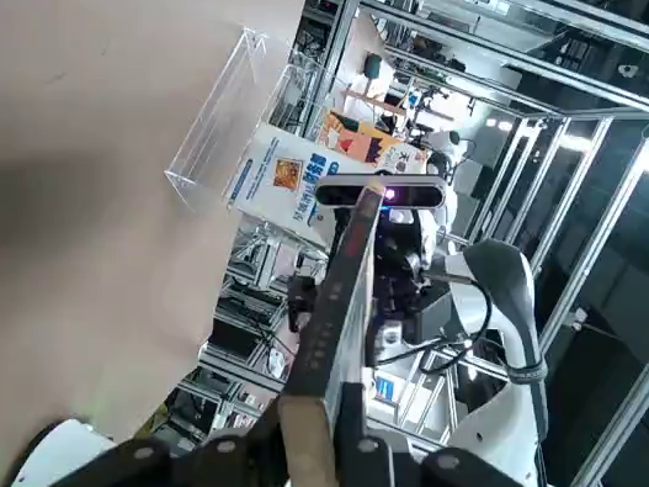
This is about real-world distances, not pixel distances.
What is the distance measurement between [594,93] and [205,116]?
1406 millimetres

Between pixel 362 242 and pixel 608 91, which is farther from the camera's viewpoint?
pixel 608 91

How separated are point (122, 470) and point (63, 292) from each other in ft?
2.038

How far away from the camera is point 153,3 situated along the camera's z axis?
23.60 inches

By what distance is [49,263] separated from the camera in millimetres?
593

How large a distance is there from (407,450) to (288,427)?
2.8 cm

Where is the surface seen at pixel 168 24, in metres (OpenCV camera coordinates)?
(-0.207, -0.291, 0.647)

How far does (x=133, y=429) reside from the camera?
1.096m

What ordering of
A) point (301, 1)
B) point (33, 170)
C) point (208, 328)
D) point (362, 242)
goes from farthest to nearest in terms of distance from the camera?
point (208, 328) > point (301, 1) > point (33, 170) > point (362, 242)

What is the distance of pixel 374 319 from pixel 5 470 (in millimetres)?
586

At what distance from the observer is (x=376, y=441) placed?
0.110 m

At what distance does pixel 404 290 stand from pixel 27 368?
504mm

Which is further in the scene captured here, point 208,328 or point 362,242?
point 208,328

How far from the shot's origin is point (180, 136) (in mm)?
797

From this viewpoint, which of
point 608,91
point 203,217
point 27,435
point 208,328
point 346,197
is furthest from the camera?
point 608,91

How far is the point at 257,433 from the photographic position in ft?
0.393

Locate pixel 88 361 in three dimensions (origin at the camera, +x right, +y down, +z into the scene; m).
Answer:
(-0.378, 0.190, 0.778)

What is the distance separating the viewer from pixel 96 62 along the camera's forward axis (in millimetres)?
543

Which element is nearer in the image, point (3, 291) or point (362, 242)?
point (362, 242)

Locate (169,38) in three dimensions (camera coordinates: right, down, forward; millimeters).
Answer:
(-210, -278, 663)

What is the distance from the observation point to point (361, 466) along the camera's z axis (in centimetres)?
9.8

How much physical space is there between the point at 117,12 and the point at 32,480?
63.0 cm

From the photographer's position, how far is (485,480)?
94 mm
